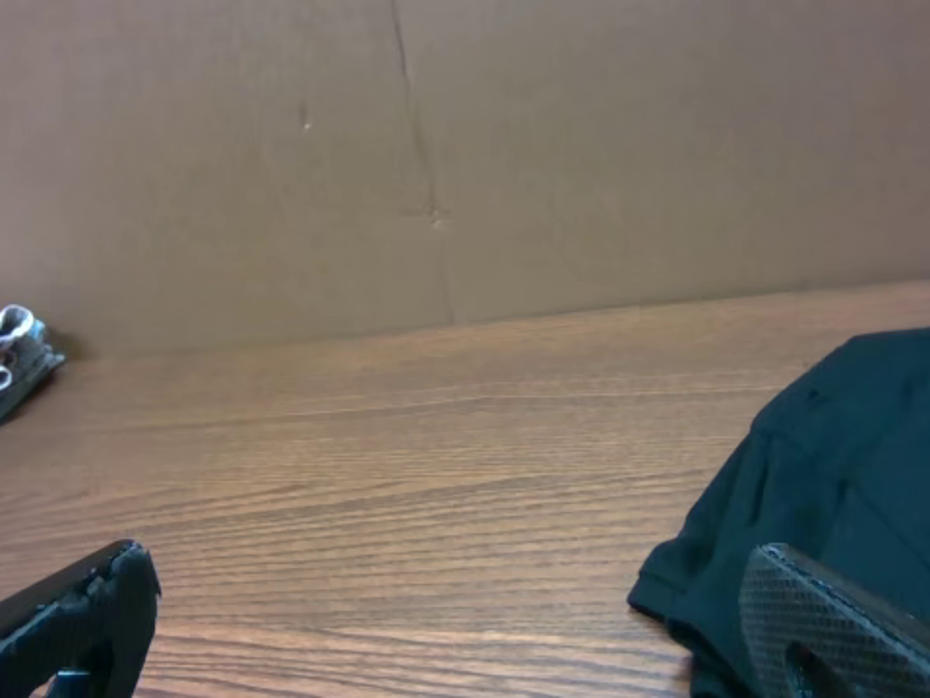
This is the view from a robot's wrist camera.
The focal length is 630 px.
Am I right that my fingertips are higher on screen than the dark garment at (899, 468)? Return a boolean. false
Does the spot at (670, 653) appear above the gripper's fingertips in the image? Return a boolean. false
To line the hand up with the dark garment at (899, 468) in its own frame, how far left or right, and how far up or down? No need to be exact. 23 cm right; 12 cm down
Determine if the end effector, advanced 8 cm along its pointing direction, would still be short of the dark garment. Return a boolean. true
